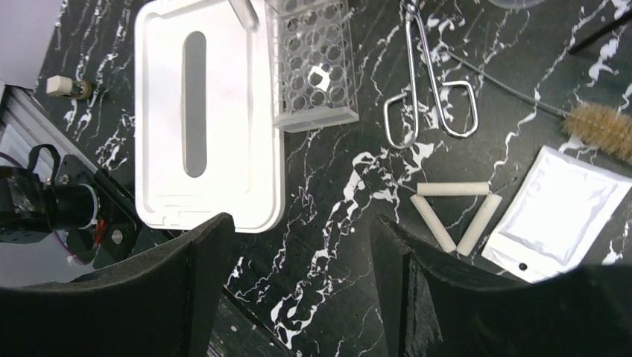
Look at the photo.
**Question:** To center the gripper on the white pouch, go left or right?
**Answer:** Pretty sure it's right.

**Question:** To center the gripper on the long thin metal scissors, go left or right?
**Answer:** Pretty sure it's right.

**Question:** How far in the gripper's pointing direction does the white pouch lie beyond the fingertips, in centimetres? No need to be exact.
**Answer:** 6 centimetres in the pointing direction.

